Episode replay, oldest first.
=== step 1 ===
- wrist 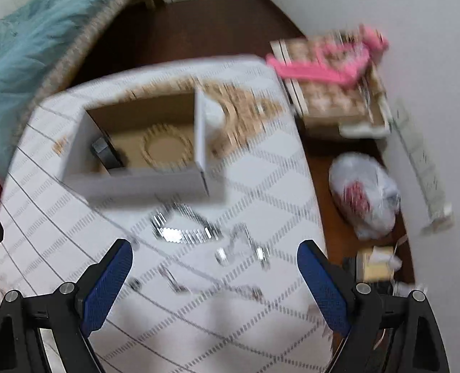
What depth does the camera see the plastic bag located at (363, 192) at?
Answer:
55.6 centimeters
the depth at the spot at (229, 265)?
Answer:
24.0 centimeters
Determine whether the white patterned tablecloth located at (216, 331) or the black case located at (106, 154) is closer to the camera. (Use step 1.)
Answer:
the white patterned tablecloth
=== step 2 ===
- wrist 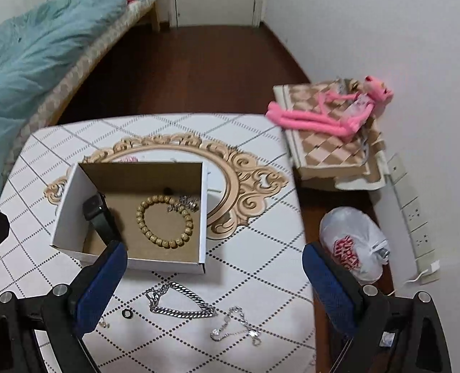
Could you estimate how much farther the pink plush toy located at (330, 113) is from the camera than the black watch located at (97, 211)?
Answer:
55.1 centimeters
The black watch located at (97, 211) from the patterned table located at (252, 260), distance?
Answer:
20.5 centimeters
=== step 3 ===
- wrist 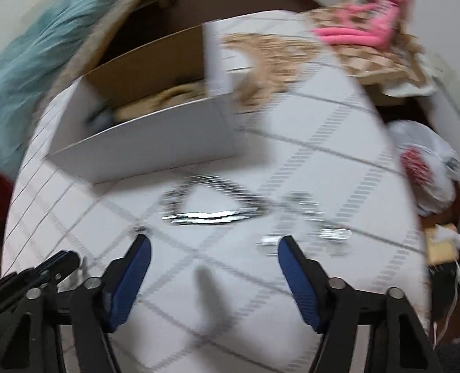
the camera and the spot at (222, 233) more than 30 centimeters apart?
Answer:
nope
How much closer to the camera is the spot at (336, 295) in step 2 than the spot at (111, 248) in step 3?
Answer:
10.7 centimeters
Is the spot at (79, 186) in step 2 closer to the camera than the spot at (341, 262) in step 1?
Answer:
yep
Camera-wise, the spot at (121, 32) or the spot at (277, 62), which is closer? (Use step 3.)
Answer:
the spot at (277, 62)
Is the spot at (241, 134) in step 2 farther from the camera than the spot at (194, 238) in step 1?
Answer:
yep
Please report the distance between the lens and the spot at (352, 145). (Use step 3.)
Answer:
16.7 centimeters
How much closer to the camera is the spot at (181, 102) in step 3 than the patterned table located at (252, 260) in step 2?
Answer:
4.3 centimeters
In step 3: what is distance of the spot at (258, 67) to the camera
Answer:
23.0 centimeters
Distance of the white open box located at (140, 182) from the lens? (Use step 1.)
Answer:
22.6 centimeters
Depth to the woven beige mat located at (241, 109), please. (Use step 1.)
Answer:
33.4 centimeters
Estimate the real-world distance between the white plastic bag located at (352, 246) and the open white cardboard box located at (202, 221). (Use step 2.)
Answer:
53.5 centimeters
